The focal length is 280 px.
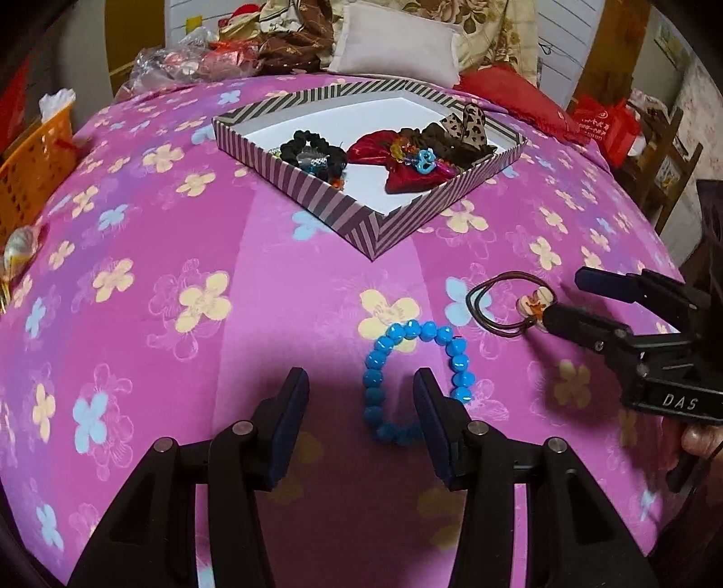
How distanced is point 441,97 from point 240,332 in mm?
431

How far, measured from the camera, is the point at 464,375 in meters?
0.128

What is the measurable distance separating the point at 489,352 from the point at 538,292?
0.068m

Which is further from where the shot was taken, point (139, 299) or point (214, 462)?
point (139, 299)

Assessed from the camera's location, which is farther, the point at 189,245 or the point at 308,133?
the point at 308,133

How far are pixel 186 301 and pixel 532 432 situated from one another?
0.211 metres

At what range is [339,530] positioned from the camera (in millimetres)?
90

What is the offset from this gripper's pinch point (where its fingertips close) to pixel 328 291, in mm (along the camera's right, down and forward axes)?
(-18, -42, 24)

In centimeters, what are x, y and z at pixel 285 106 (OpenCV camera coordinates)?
(-8.9, -22.9, 25.4)

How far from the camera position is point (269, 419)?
0.262ft

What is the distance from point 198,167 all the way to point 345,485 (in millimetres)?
283

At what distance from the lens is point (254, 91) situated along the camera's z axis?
364 millimetres

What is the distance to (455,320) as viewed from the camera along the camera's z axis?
155mm

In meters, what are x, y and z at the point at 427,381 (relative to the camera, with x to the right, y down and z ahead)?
(0.026, 0.031, 0.106)

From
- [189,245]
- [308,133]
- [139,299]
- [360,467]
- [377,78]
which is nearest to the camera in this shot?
[360,467]

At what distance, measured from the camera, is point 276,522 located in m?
0.088

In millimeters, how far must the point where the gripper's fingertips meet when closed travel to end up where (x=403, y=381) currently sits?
21

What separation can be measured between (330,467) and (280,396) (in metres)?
0.043

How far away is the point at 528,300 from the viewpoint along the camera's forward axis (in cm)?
16.5

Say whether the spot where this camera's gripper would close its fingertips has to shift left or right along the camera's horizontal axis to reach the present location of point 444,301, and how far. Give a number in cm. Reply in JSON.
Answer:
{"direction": "right", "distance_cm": 5.0}

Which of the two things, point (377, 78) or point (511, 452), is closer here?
point (511, 452)

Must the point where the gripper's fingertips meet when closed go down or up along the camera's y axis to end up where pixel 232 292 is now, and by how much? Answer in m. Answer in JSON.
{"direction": "up", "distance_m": 0.041}

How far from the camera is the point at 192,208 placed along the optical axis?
18.1cm

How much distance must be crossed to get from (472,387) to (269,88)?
21.58 inches

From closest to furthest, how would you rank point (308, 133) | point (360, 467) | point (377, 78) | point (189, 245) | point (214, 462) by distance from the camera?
point (214, 462) → point (360, 467) → point (189, 245) → point (308, 133) → point (377, 78)

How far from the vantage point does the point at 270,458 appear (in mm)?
67

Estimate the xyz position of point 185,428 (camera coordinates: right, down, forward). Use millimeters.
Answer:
(-84, 60, 103)
